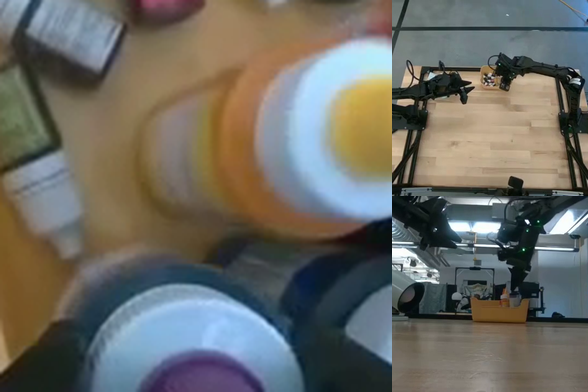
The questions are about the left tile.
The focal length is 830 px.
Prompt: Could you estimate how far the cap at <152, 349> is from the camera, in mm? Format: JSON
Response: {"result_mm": 96}

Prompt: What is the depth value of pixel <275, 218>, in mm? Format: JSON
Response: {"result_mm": 144}

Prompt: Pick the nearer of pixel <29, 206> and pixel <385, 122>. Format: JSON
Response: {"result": "pixel <385, 122>"}

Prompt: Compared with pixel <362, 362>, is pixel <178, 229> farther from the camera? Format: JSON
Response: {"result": true}

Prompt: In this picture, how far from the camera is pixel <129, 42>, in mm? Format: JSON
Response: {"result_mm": 214}

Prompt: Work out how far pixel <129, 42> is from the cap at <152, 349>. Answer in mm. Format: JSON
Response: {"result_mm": 131}

